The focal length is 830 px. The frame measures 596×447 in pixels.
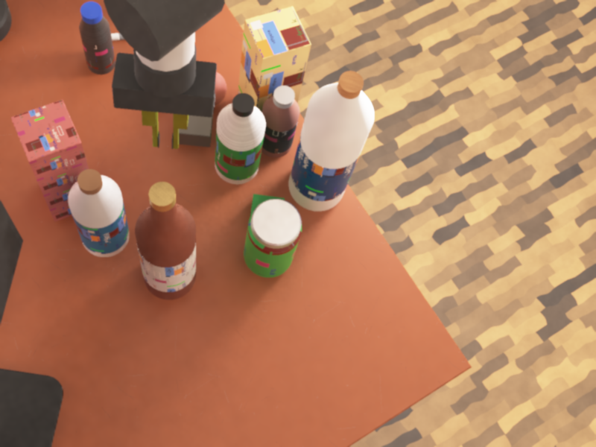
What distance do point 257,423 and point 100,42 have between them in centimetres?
60.4

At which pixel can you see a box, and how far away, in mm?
(273, 55), 1121 mm

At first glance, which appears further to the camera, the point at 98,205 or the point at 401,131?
the point at 401,131

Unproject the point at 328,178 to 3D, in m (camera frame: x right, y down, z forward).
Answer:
(0.042, -0.063, 1.163)

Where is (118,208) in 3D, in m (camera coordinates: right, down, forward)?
(-0.237, -0.019, 1.094)

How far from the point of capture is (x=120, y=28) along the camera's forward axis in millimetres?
844

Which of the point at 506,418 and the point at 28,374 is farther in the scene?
the point at 506,418

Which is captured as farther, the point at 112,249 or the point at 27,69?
the point at 27,69

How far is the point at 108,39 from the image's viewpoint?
4.098ft

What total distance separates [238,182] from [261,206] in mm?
166

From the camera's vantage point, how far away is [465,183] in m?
2.259

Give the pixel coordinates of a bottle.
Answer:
[331,142]

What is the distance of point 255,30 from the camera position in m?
1.133

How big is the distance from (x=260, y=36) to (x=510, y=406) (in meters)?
1.295

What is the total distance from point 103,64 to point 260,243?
1.359 ft

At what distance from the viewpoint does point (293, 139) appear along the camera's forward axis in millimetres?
1281

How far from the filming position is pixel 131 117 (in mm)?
1299

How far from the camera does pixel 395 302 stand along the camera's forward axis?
1238 mm

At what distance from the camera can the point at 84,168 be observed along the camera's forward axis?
111.5 cm
